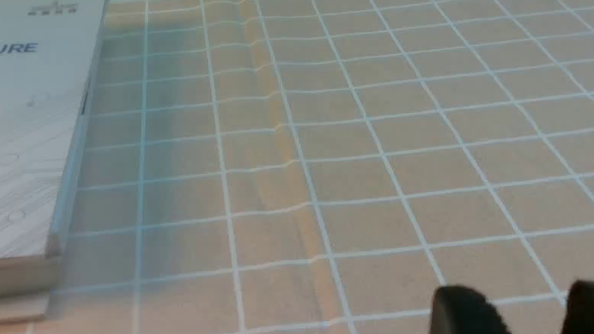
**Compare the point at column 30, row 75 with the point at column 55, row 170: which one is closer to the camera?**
The point at column 55, row 170

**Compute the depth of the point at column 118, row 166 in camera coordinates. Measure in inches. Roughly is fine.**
Approximately 15 inches

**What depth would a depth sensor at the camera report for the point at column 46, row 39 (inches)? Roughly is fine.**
Approximately 16 inches

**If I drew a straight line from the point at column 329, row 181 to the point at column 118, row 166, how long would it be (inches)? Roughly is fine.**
Approximately 5 inches

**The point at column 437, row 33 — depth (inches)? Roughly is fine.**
Approximately 19 inches

